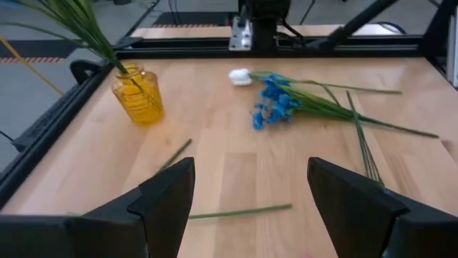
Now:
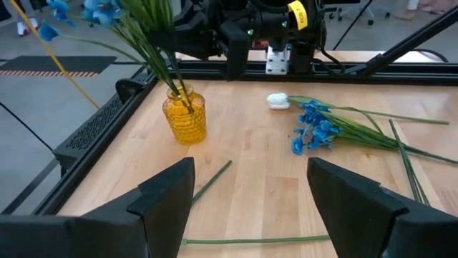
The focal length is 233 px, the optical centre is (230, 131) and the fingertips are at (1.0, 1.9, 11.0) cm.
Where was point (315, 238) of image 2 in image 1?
[271, 209]
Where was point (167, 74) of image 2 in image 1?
[113, 53]
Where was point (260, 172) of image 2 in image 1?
[220, 149]
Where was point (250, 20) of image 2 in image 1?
out of view
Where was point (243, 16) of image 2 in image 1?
out of view
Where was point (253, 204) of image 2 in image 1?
[212, 180]
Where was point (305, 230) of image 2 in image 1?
[261, 201]
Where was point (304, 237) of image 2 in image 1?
[260, 208]
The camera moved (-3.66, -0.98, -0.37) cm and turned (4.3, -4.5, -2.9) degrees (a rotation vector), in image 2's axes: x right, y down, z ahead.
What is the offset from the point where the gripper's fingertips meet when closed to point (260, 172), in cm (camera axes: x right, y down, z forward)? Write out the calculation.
Same point in image 1: (220, 149)
Lens distortion: small
Corrected for the turn = (220, 149) rotated by (-4.3, 4.5, 2.9) degrees = (237, 167)
Parallax in x = 237 - 260 = -23 px
Pixels from centre = 237 - 230 = 7 px
Depth = (focal length * move right - pixels from centre * move ahead) / parallax = (233 * (-3.66) - 7 * (-0.37)) / (-23) = (-852.78 - (-2.59)) / (-23) = -850.19 / (-23) = 37.0 cm
Right of the camera = (x - centre x) * depth / focal length = (260 - 230) * 37.0 / 233 = 4.8 cm
Down from the camera = (y - centre y) * depth / focal length = (172 - 131) * 37.0 / 233 = 6.5 cm
From the fingertips = (right, down, depth) - fingertips = (4.8, 6.5, 37.0) - (1.0, 1.9, 11.0) = (3.8, 4.6, 26.0) cm
Between the fingers? no
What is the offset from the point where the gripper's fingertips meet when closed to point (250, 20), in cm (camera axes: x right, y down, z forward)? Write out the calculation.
Same point in image 1: out of view, so can't triangulate
Depth ~ 31.4 cm
Right of the camera ~ 2.6 cm
Down from the camera ~ -15.1 cm
From the fingertips = (right, down, depth) - fingertips = (2.6, -15.1, 31.4) - (1.0, 1.9, 11.0) = (1.6, -17.0, 20.4) cm
Between the fingers? no
